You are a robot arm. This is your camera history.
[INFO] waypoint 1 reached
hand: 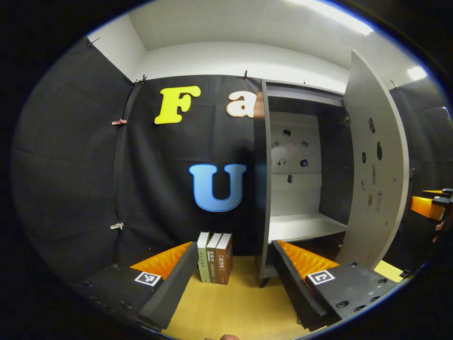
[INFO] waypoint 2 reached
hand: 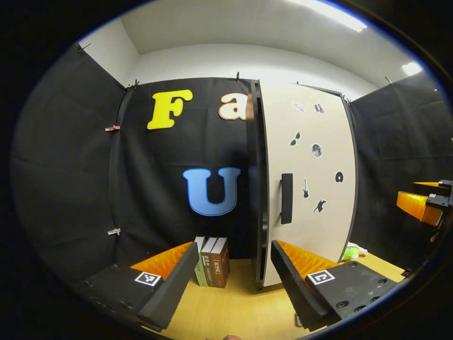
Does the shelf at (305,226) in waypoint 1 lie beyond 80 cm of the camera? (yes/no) no
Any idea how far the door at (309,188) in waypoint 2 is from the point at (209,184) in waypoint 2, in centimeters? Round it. about 57 cm
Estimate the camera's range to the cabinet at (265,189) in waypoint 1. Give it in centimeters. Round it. about 47 cm
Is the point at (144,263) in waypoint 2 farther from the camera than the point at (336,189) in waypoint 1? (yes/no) no
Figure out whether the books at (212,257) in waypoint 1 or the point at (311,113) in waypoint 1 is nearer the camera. the books at (212,257) in waypoint 1
